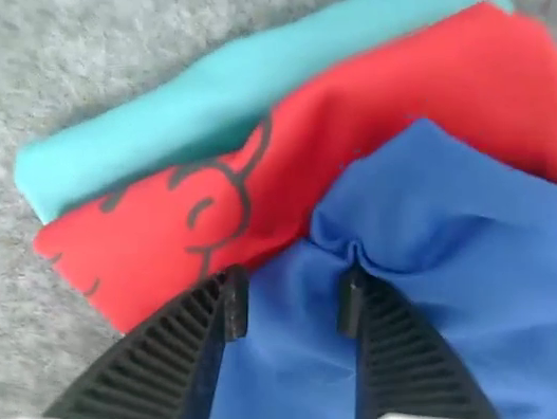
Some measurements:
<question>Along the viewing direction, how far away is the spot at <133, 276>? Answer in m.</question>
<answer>0.135 m</answer>
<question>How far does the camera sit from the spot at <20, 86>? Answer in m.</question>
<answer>0.146 m</answer>
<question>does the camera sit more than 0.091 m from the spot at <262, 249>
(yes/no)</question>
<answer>yes</answer>
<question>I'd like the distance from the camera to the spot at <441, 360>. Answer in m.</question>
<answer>0.094 m</answer>
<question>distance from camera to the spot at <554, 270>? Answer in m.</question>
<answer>0.113 m</answer>
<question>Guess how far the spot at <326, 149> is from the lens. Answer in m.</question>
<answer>0.123 m</answer>
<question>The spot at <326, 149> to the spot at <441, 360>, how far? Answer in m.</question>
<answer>0.057 m</answer>
